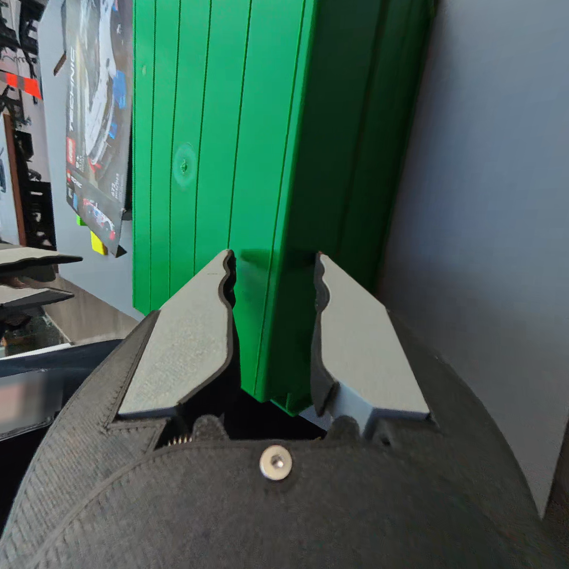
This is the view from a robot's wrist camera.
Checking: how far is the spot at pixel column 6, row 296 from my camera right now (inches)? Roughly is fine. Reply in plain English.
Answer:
The camera is 12 inches from the spot at pixel column 6, row 296.
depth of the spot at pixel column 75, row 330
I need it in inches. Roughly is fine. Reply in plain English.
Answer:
154 inches.
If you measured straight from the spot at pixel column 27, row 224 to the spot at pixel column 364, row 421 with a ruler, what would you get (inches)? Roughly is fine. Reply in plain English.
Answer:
~93 inches
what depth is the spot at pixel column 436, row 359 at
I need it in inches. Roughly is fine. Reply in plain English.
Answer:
Somewhere near 3 inches.
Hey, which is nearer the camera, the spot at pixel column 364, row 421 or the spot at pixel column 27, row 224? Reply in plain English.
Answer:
The spot at pixel column 364, row 421 is nearer.
